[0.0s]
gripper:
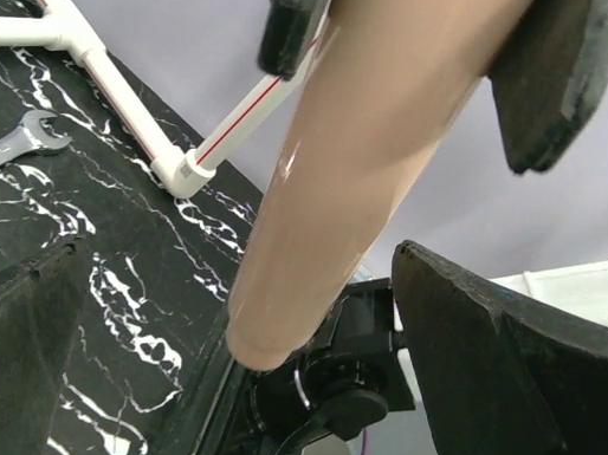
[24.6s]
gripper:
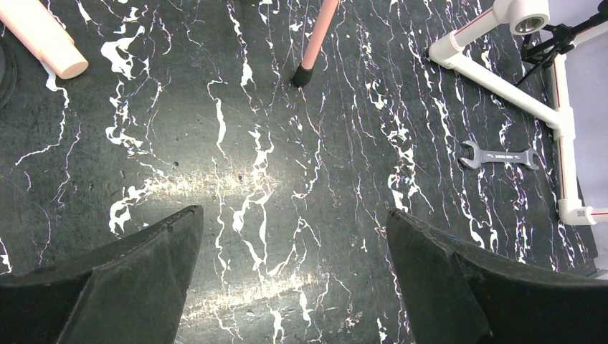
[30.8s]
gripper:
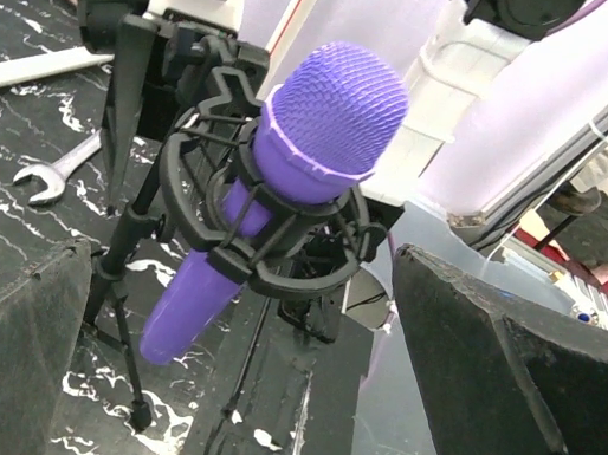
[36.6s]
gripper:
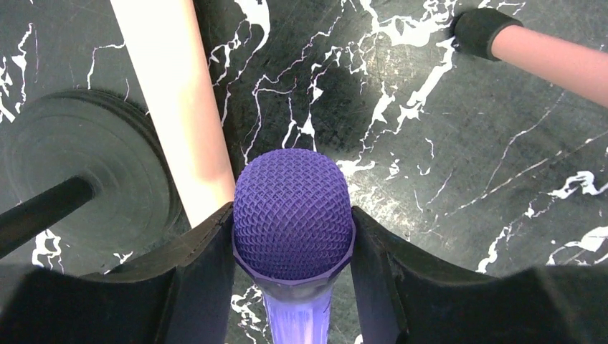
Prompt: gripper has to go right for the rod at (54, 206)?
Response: no

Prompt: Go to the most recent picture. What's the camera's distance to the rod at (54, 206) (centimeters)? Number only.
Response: 15.9

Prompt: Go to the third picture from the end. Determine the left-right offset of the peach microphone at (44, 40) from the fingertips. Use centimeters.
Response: left: 20.0

